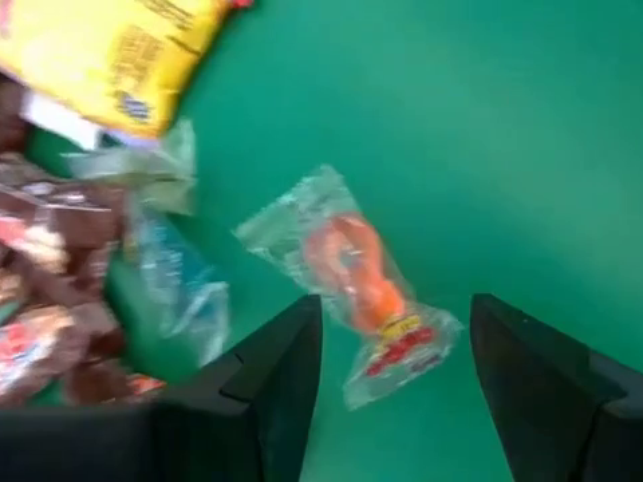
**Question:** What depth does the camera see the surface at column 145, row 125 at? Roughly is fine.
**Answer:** 18 centimeters

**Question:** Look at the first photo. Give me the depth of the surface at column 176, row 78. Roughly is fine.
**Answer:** 17 centimeters

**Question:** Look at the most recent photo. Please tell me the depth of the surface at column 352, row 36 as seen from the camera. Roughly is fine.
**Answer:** 15 centimeters

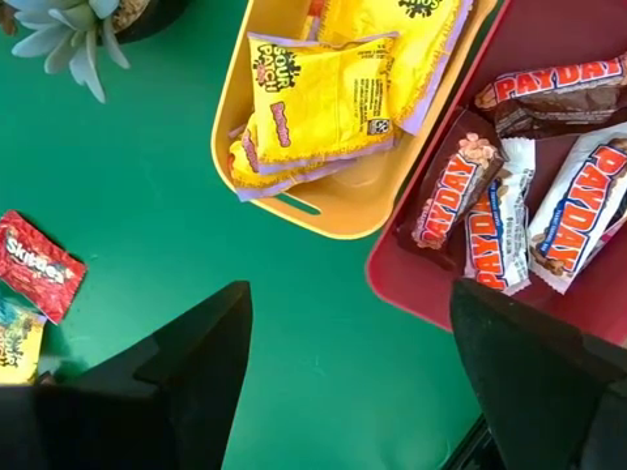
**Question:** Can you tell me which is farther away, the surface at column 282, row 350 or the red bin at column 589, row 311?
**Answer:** the surface at column 282, row 350

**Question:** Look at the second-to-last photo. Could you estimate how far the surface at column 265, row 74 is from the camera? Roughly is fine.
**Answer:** 16 centimeters

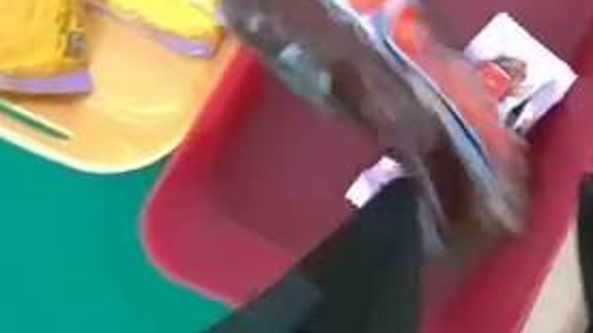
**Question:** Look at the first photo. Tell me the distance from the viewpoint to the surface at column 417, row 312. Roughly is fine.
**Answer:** 13 centimeters

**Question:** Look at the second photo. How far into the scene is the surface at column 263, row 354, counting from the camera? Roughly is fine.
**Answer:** 34 centimeters

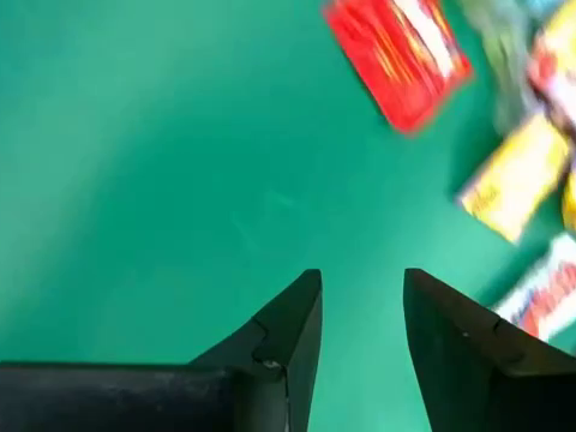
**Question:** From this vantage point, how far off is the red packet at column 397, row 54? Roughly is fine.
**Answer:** 22 centimeters

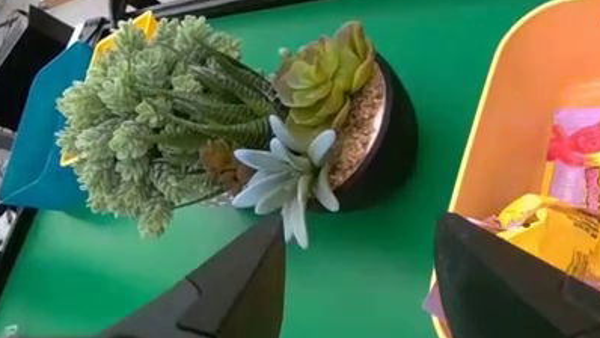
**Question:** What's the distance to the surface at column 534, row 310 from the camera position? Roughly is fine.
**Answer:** 7 centimeters

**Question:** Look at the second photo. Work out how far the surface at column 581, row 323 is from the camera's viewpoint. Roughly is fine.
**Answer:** 23 centimeters

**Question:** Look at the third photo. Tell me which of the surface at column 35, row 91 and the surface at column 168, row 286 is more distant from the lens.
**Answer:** the surface at column 168, row 286

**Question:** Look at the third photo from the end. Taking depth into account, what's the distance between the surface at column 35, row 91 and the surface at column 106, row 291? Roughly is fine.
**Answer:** 9 centimeters

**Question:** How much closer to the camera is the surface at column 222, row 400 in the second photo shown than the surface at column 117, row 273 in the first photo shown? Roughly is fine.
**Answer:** 9 centimeters

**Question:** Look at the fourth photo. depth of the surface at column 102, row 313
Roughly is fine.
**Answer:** 20 centimeters

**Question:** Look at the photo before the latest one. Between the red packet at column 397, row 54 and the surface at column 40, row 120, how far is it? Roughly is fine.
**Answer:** 19 centimeters

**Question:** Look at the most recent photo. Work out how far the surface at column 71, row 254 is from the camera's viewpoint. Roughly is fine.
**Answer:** 55 centimeters

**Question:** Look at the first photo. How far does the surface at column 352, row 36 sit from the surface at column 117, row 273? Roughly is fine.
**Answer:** 13 centimeters

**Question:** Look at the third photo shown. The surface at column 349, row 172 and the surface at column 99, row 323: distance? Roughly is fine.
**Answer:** 11 centimeters

